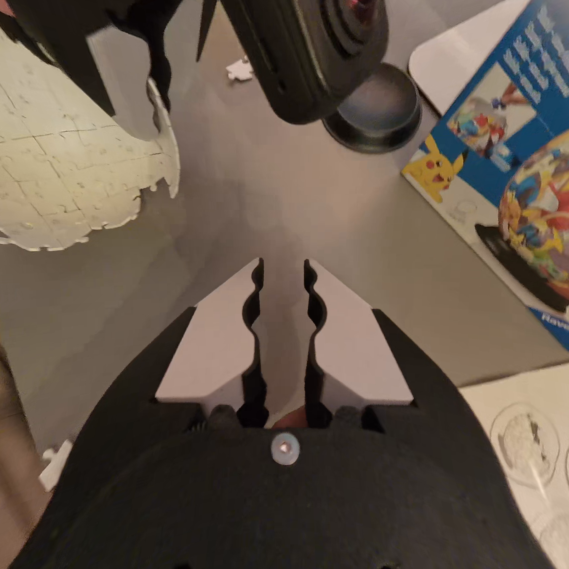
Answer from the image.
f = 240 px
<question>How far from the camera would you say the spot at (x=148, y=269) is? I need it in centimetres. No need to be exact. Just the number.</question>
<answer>19</answer>
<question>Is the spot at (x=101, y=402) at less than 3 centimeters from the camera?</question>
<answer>no</answer>
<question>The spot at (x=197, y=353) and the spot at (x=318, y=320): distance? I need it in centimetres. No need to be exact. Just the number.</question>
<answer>5</answer>
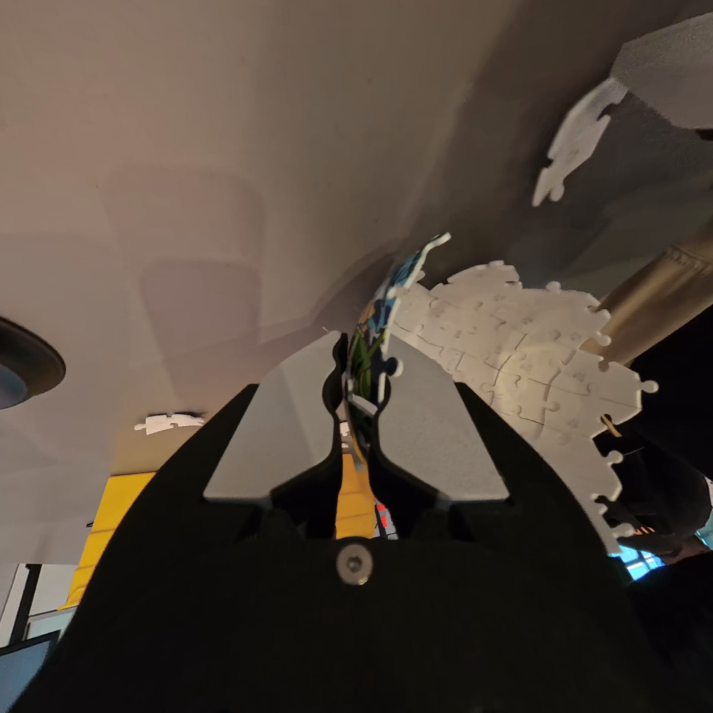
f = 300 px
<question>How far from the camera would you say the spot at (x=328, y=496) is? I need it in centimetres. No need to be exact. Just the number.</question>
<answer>7</answer>
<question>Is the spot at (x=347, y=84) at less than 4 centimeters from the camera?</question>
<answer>no</answer>
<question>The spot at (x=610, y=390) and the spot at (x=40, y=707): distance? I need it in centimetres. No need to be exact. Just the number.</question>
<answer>20</answer>
